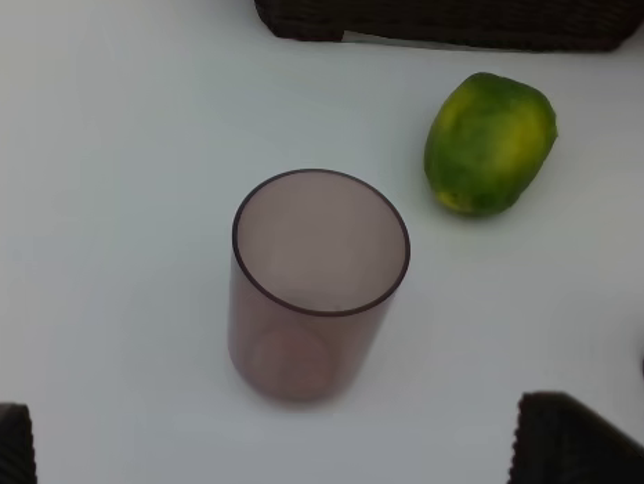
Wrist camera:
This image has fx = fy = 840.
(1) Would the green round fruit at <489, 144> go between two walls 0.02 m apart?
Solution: no
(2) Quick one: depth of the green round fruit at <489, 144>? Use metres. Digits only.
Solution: 0.428
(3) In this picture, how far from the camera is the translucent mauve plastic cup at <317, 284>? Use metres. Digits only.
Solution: 0.386
